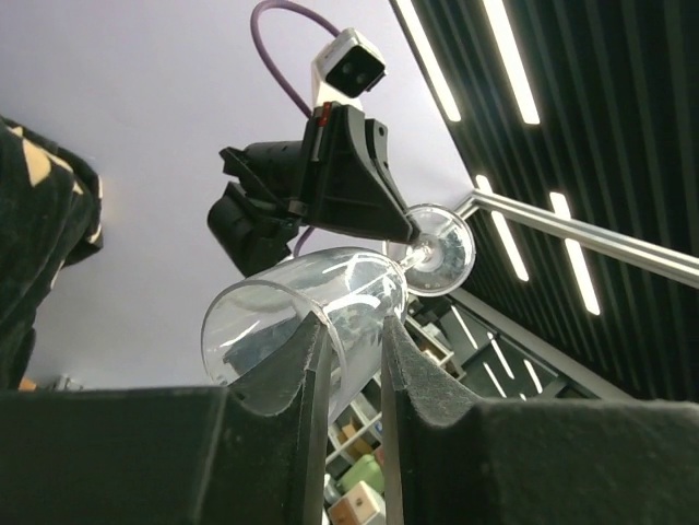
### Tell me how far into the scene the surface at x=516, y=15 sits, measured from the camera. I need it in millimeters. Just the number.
2084

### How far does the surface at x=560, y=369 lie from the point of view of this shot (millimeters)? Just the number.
4191

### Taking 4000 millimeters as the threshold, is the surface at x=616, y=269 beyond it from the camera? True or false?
false

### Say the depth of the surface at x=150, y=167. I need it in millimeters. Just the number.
741

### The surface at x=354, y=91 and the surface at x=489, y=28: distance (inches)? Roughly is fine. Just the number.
94

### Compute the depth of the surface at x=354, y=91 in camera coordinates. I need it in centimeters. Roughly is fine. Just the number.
37

